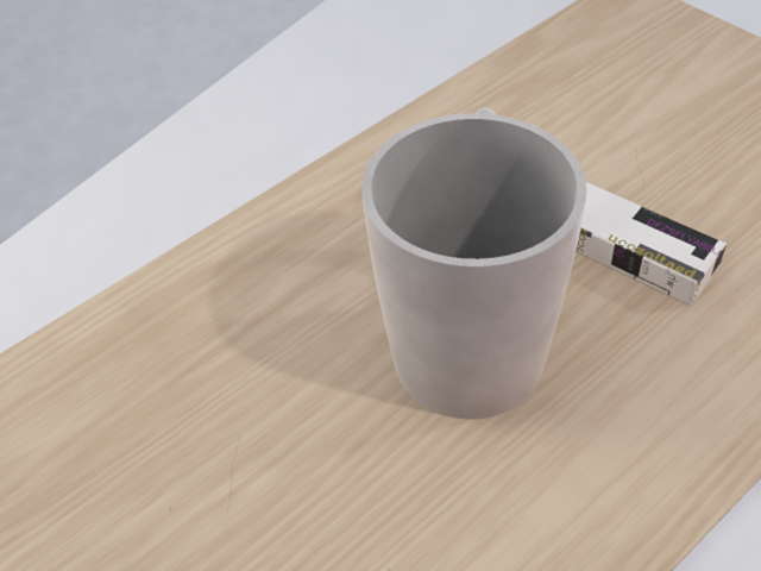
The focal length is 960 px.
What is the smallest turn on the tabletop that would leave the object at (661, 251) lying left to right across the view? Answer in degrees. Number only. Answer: 38
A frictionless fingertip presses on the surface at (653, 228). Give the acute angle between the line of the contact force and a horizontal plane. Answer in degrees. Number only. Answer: 90
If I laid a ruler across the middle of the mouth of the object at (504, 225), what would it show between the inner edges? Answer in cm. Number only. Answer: 7.7
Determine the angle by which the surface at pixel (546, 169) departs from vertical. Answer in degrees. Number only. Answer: 2
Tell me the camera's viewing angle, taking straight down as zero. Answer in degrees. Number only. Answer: 42
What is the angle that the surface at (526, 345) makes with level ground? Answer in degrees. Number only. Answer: 85
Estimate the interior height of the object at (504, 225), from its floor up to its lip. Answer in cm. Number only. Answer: 10.2
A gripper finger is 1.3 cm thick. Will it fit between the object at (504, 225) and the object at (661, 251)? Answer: yes
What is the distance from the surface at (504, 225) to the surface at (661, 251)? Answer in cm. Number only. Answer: 8.6
